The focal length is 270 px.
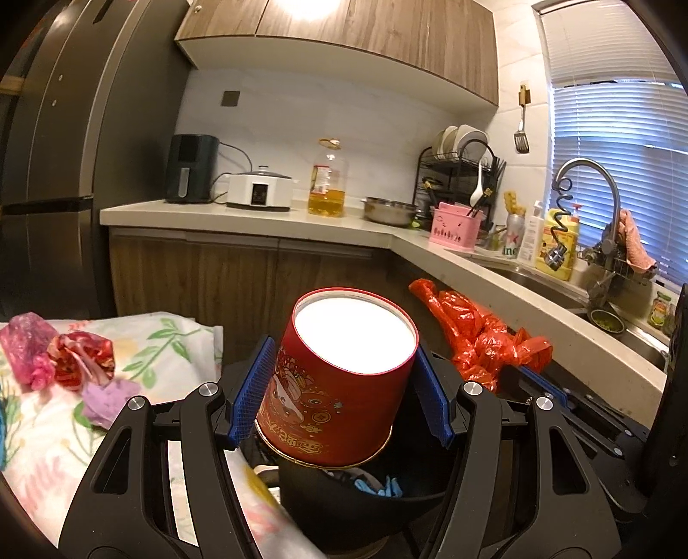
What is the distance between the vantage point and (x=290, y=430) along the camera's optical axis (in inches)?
4.03

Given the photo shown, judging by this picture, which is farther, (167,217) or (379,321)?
(167,217)

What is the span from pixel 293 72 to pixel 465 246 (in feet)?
3.900

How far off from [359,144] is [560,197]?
40.27 inches

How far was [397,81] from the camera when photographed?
1.028 meters

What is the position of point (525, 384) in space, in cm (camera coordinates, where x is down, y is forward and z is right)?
(7.2, 12.9, 12.0)

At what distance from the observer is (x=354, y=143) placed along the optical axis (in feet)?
4.052

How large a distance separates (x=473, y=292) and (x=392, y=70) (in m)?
1.084

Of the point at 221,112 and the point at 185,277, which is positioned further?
the point at 221,112

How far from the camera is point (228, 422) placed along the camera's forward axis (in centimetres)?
6.4

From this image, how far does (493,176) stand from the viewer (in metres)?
0.996

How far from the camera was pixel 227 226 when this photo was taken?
700 millimetres

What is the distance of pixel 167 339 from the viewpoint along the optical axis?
1.171 ft

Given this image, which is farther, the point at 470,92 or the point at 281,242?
the point at 470,92

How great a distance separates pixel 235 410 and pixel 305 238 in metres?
0.708

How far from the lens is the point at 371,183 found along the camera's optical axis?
131.9 centimetres

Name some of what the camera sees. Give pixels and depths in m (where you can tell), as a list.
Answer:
- pink caddy [453,230]: 0.766 m
- black bin [366,511]
- oil bottle [327,179]: 1.046 m
- steel bowl [388,211]: 1.133 m

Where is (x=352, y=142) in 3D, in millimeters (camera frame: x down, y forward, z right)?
(-681, 1233, 59)
